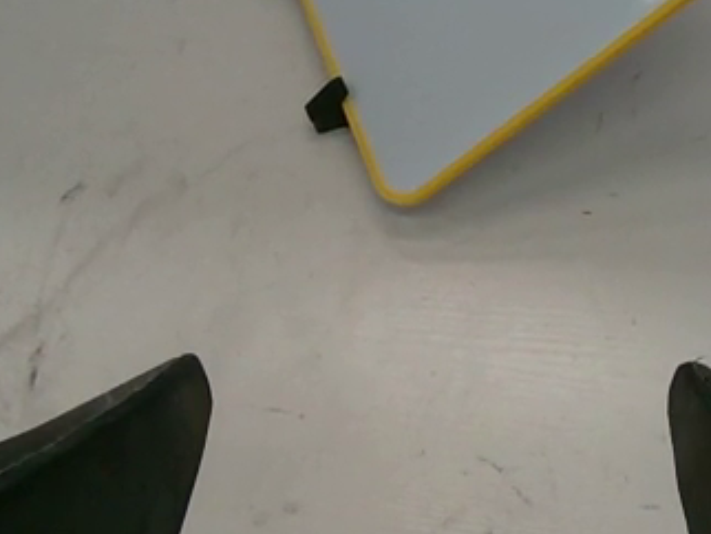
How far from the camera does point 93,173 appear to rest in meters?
0.549

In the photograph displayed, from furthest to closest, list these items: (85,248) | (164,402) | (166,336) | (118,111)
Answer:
(118,111) > (85,248) > (166,336) > (164,402)

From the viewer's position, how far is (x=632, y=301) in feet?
1.549

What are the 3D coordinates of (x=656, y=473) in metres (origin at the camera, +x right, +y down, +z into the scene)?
(0.155, 0.106, 0.427)

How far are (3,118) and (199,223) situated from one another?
154mm

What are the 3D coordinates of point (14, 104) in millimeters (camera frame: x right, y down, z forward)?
(-213, -102, 580)

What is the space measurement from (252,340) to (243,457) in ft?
0.214

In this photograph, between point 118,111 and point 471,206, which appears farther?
point 118,111

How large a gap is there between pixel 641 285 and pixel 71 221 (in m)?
0.334

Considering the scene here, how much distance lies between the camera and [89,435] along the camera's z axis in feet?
0.357

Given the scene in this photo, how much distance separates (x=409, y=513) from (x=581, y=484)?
0.089 m

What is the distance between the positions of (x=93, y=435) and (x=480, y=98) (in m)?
0.375

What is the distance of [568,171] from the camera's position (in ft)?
1.692

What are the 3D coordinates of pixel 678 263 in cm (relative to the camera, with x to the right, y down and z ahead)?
(18.6, -0.2, 48.0)

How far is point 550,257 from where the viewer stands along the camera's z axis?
1.608ft

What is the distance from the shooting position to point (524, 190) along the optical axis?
0.512m

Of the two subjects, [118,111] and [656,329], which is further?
[118,111]

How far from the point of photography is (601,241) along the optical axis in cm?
49.1

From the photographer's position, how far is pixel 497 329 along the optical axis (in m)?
0.474

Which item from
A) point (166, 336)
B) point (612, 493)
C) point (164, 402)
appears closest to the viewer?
point (164, 402)

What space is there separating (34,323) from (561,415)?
0.295 m

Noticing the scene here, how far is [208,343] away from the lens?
0.489 metres

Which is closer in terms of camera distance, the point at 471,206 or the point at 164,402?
the point at 164,402
